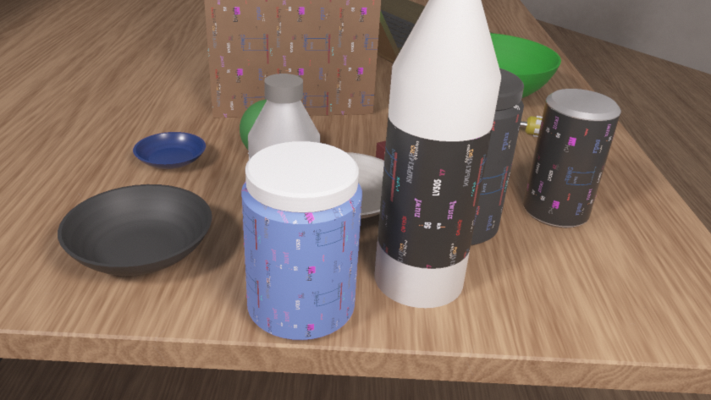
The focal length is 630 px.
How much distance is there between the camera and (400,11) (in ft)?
3.989

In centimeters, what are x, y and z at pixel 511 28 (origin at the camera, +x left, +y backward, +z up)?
(-29.8, -119.7, 32.8)

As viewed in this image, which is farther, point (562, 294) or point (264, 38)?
point (264, 38)

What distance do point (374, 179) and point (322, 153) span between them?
0.219 metres

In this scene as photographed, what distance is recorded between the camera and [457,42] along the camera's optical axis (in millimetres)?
404

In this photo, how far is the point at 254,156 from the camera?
1.440 feet

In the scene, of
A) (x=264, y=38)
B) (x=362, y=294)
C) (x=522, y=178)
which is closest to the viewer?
(x=362, y=294)

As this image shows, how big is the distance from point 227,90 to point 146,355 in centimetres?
39.4

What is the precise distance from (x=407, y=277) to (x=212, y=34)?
1.341 ft

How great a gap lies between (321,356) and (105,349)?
16.2 centimetres

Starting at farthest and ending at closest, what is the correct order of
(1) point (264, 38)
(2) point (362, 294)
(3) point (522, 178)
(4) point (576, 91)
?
(1) point (264, 38)
(3) point (522, 178)
(4) point (576, 91)
(2) point (362, 294)

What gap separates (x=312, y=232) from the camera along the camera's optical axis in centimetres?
41.2

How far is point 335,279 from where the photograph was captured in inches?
17.43

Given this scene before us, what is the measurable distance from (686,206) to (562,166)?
182mm

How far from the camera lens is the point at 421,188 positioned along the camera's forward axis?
0.450 meters

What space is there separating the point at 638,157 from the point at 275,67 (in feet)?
1.484

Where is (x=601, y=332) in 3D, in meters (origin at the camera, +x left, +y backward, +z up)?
(-0.192, -0.493, -0.104)

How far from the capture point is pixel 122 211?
575 mm

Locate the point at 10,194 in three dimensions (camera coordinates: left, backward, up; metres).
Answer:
(0.341, -0.617, 0.006)

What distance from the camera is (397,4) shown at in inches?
49.51

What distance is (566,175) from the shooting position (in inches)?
22.95

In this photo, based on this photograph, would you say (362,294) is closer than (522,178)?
Yes

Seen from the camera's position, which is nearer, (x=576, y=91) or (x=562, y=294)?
(x=562, y=294)
